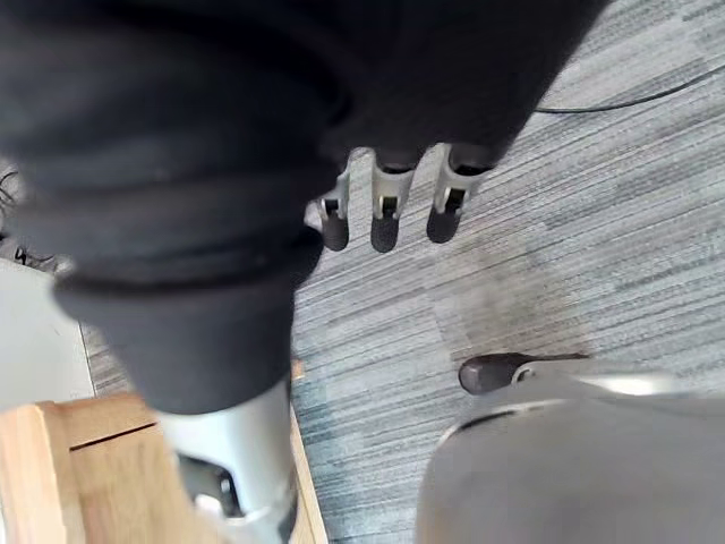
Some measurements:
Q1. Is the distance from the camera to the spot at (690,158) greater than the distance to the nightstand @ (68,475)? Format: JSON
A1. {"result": true}

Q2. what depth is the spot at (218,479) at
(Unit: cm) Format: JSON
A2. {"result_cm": 6.4}

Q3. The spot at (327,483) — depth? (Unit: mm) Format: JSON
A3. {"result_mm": 641}

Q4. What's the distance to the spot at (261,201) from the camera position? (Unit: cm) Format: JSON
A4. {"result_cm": 4.9}

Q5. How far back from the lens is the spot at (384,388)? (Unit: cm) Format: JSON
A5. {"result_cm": 61.7}

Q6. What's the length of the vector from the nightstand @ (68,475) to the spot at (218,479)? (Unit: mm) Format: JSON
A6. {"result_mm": 278}

